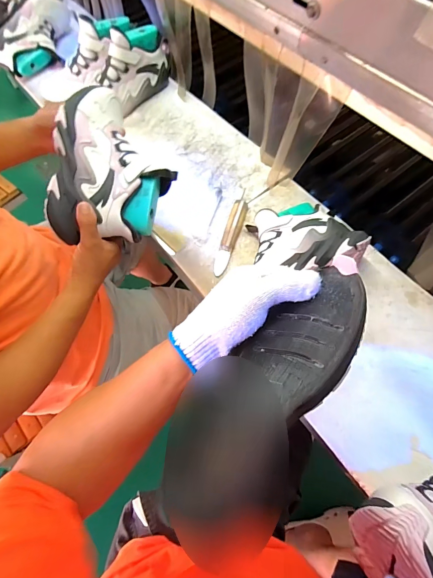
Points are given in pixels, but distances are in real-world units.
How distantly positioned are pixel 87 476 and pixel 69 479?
1.7 cm

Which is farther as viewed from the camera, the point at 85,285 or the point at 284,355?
the point at 85,285

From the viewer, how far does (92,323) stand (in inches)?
25.40

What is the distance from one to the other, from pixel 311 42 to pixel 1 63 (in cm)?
79.9

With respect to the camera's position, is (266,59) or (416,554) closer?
(416,554)

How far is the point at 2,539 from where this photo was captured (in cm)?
23.3

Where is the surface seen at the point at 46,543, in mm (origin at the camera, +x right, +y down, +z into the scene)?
(-128, 192, 245)

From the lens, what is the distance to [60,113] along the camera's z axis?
48.2 cm

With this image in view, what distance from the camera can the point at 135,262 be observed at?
1.00 meters

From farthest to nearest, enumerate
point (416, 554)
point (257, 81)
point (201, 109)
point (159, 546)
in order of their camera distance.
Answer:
point (201, 109) → point (257, 81) → point (159, 546) → point (416, 554)

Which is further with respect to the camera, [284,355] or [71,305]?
[71,305]

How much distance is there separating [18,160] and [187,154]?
14.10 inches

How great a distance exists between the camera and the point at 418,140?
0.42 meters

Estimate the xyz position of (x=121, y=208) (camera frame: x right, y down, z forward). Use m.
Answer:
(-0.139, -0.118, 0.476)

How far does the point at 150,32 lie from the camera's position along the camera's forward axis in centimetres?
71.9

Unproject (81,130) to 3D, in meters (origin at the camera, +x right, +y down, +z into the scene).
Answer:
(-0.199, -0.234, 0.480)

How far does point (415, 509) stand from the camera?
0.851ft

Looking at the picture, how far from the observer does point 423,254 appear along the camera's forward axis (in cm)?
51.9

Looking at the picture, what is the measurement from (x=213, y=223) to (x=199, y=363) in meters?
0.37

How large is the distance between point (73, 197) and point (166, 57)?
55.2 centimetres

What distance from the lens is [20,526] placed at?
247mm

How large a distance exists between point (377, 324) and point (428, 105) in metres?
0.31

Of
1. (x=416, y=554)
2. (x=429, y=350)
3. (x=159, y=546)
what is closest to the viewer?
(x=416, y=554)
